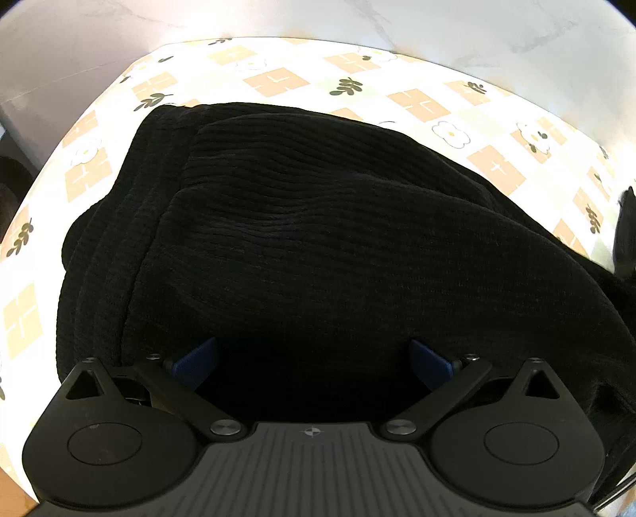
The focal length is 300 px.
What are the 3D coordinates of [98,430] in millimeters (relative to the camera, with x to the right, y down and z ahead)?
(-52, 38, 47)

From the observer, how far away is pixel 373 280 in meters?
0.129

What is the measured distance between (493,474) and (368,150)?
15.2 cm

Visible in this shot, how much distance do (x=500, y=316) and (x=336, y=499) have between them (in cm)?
12.9

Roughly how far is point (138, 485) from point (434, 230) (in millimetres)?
140

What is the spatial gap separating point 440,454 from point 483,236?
11.0 cm

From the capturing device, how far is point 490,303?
0.130 meters

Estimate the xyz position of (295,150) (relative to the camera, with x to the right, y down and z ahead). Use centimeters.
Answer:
(-1.2, -6.2, 14.9)

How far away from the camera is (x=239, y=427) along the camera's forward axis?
60mm

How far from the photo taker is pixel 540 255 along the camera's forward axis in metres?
0.127

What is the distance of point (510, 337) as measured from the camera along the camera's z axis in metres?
0.130

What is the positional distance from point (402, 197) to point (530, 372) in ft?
0.303

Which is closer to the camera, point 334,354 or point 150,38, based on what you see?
point 334,354

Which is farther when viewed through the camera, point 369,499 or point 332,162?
point 332,162

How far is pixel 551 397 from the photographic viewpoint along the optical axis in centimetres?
6.3

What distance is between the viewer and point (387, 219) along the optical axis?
131 mm

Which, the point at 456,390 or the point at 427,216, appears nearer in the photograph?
the point at 456,390

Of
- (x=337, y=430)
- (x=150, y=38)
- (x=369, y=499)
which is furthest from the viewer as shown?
(x=150, y=38)

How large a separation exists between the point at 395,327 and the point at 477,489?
0.303ft

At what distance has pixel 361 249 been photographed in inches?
5.12

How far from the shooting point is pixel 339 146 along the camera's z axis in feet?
0.492

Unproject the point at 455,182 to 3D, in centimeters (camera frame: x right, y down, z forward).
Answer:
(7.8, -4.8, 15.1)

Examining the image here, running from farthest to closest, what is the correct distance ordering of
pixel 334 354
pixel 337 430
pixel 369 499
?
pixel 334 354
pixel 337 430
pixel 369 499
